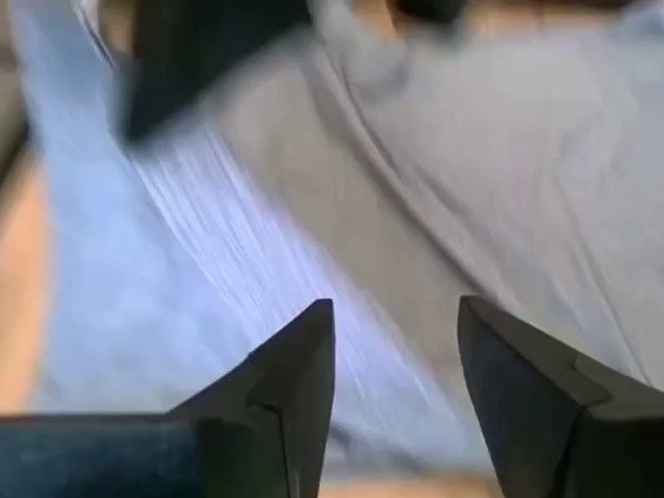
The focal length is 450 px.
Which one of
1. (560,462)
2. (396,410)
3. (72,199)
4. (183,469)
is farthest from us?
(72,199)

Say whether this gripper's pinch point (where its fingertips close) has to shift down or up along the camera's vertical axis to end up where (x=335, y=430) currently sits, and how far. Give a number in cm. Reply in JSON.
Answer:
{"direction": "down", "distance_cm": 8.4}

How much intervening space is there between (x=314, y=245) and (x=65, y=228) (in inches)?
6.85

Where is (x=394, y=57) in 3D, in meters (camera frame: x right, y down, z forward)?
(0.058, -0.177, 0.413)

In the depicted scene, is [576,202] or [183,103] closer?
[183,103]

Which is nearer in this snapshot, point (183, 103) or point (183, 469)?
point (183, 469)

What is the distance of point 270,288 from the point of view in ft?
0.99

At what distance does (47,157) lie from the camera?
35.6cm

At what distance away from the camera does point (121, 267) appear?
30.5 cm

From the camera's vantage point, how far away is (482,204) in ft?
1.11

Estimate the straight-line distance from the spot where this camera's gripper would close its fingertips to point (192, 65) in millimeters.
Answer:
114

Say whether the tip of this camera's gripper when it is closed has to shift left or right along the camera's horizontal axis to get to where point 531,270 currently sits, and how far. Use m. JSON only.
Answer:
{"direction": "right", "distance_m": 0.127}

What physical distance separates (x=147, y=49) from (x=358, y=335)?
196 millimetres

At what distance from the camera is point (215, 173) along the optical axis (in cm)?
34.0

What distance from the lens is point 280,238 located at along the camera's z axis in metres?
0.32

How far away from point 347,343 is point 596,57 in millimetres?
415

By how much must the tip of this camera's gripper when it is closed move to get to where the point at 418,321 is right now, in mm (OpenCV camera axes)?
(41, 29, 184)

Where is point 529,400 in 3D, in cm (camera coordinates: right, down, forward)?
(3.2, 2.4, 7.1)

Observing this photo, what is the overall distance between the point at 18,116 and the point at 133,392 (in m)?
0.27

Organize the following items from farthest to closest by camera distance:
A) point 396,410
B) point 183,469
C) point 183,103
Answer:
1. point 396,410
2. point 183,103
3. point 183,469

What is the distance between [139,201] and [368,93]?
0.21 meters

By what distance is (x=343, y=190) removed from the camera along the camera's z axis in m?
0.34

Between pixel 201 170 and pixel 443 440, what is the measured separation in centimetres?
24.9

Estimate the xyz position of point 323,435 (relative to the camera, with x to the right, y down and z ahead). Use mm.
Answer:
(-2, 38, 92)

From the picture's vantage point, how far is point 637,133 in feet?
1.30

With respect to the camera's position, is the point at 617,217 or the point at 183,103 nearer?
the point at 183,103

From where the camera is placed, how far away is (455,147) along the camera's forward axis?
0.37 m
